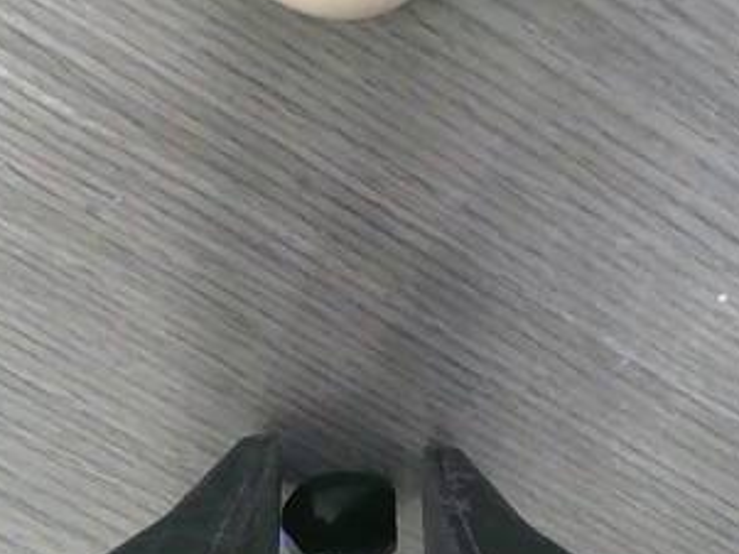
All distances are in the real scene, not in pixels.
distance from the spot at <730, 106> to the spot at <551, 314> is roughly 0.038 m
From the lens, the spot at <259, 261> is about 0.141 m away.
The spot at <730, 106> lies at roughly 0.134 m from the camera.
The distance between the camera and the spot at <691, 55> comes out to 0.132 m.
The spot at <325, 265> appears at a camera distance of 0.141 m.
The spot at <627, 346> sits 0.144 m from the camera.
The distance between the lens and the spot at <551, 314> is 0.142 m.
The direct distance between the spot at <627, 346> and the spot at <325, 265> works out to 0.047 m.
